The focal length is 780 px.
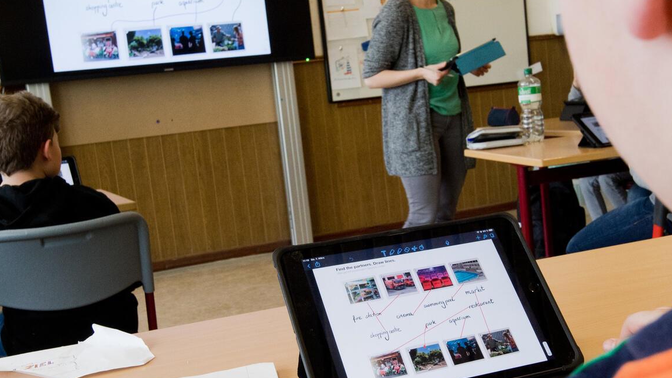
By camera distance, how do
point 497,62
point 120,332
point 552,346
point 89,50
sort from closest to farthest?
point 552,346, point 120,332, point 89,50, point 497,62

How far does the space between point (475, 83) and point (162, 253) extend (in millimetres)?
2292

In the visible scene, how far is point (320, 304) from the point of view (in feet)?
2.92

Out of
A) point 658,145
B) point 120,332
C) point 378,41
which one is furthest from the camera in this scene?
point 378,41

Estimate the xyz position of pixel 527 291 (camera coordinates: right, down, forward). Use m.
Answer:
(0.23, 0.12, 0.94)

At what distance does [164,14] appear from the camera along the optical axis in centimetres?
445

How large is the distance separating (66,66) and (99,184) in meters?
0.69

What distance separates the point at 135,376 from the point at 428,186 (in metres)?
2.47

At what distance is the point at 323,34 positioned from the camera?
15.7ft

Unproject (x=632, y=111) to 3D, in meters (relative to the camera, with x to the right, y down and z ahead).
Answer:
(0.14, -0.04, 0.35)

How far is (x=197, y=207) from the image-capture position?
15.6ft

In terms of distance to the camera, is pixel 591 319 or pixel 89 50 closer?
pixel 591 319

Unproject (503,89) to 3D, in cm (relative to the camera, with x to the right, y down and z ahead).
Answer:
(113, -67, 527)

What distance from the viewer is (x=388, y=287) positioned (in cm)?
92

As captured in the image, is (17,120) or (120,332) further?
(17,120)

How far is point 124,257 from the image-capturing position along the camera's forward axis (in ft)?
6.85

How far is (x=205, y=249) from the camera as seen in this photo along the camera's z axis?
480cm

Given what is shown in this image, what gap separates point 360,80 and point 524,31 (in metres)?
1.24

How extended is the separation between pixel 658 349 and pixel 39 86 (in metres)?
4.42

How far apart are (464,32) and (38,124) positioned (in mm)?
3411

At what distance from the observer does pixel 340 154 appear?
16.3 feet

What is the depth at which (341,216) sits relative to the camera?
503 centimetres
